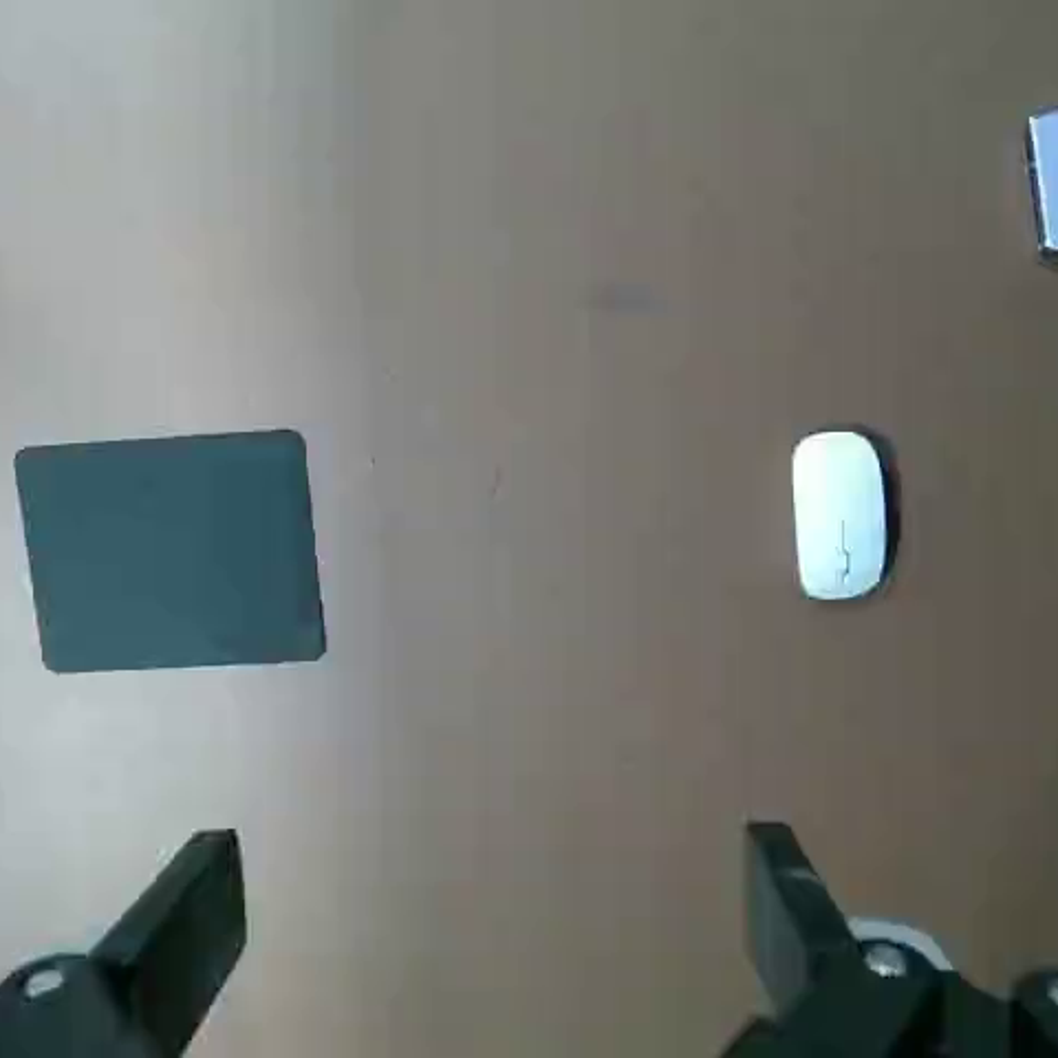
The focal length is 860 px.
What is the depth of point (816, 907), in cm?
11.3
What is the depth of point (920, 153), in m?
0.55
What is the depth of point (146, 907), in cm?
11.1
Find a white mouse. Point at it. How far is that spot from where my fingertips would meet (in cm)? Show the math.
Where the fingertips would meet: pixel (500, 832), depth ≈ 15.6 cm
White mouse: pixel (840, 494), depth ≈ 56.4 cm
Ahead = object depth - fingertip depth = 56.4 - 15.6 = 40.8 cm
Right of the fingertips ≈ 20.3 cm
Down from the fingertips ≈ -8.0 cm
Straight-line distance = sqrt(ahead^2 + right^2 + down^2) = sqrt(40.8^2 + 20.3^2 + (-8.0)^2) = 46.3 cm
